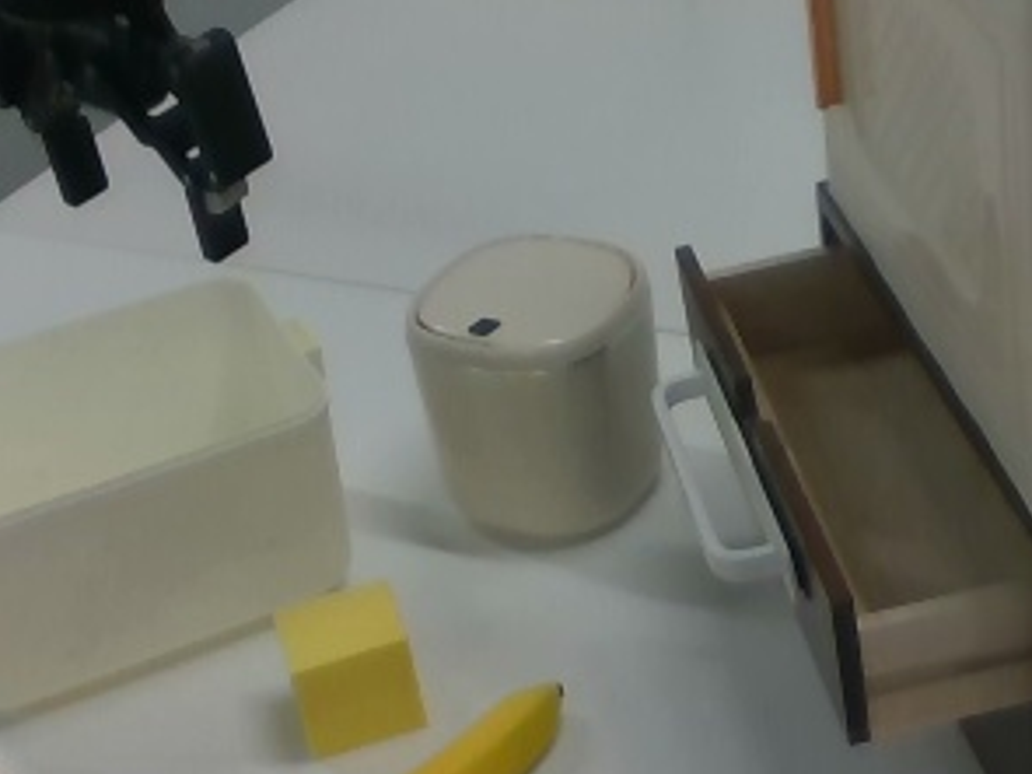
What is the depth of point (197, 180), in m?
0.865
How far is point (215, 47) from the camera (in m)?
0.834
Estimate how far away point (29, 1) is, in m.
0.823
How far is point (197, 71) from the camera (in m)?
0.829
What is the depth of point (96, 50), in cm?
85.8
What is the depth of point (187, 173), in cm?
86.6
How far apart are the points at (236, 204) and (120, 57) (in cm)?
7.6
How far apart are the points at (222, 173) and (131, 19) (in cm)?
6.9
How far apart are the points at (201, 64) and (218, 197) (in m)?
0.065
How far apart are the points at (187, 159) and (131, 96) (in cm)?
3.3
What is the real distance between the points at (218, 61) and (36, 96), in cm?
10.7
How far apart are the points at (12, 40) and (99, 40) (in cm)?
7.7
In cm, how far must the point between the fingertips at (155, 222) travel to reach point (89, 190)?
4.4
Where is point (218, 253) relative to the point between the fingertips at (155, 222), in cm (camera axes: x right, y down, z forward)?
3.4, 1.7, -3.3
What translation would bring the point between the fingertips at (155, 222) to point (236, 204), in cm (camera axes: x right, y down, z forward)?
4.3, -0.3, -4.4
